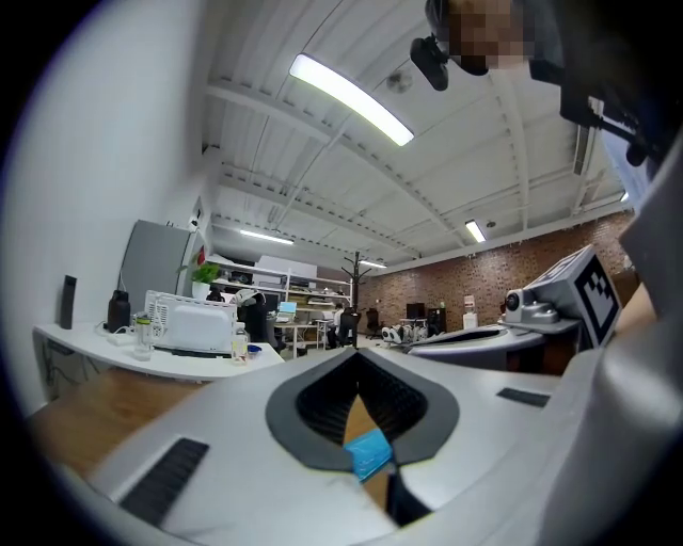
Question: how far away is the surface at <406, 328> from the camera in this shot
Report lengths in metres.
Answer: 3.604

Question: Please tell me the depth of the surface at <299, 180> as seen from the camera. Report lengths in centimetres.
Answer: 220.1

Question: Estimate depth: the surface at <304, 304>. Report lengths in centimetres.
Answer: 377.0

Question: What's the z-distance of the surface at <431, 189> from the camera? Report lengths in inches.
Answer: 89.5

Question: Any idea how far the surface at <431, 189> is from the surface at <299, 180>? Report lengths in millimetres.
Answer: 2073

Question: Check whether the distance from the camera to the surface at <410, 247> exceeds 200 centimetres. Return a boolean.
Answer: true

